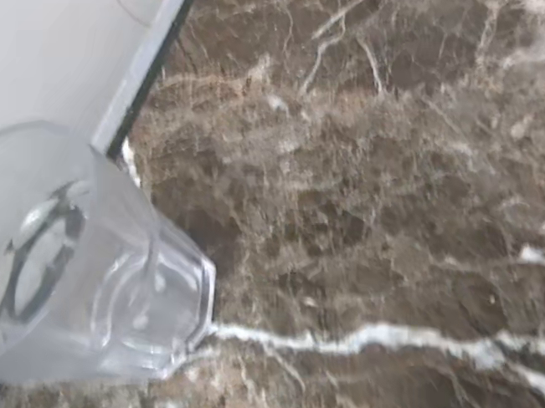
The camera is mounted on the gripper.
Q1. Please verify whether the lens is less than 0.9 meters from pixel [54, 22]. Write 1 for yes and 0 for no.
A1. 1

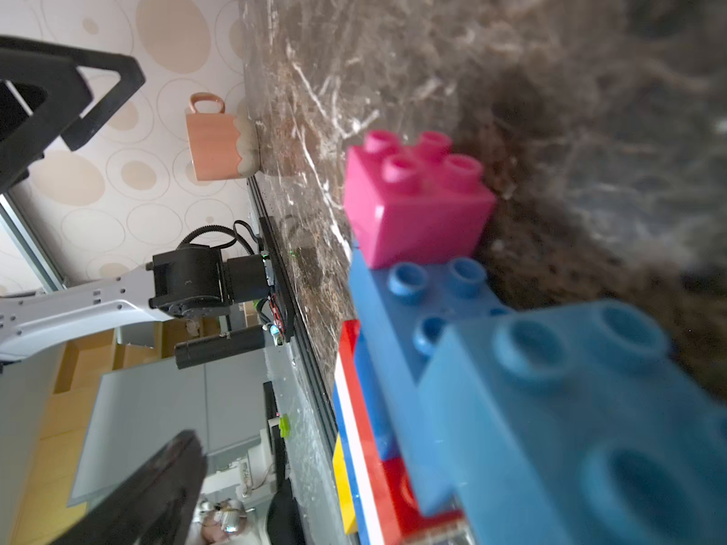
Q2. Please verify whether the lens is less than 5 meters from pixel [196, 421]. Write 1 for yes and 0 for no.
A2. 1

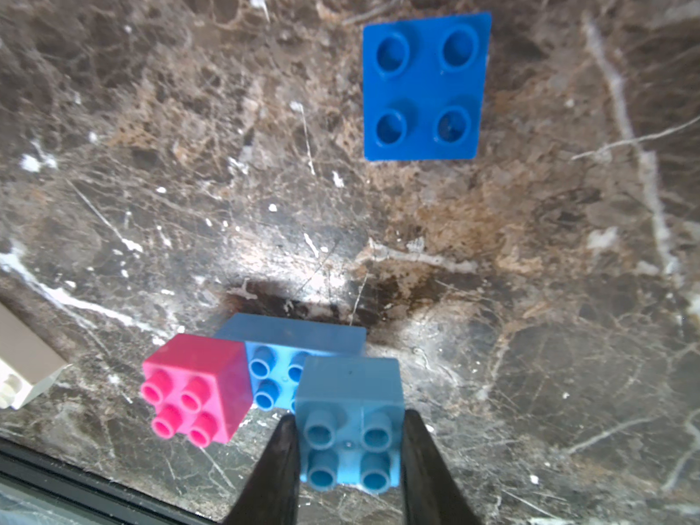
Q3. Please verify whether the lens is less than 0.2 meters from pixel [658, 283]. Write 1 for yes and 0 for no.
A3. 1

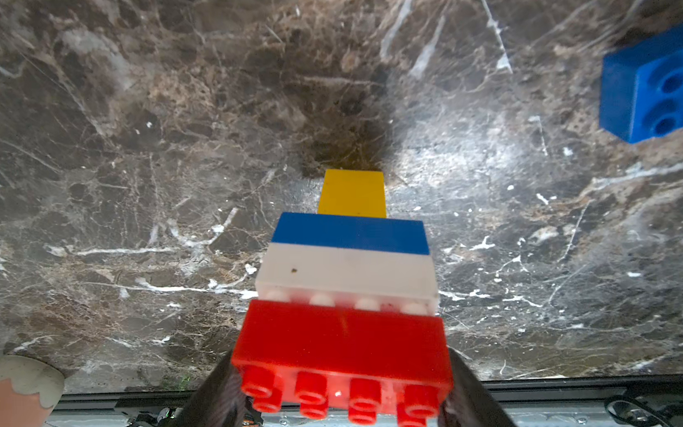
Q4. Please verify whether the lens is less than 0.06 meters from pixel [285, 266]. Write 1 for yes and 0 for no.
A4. 0

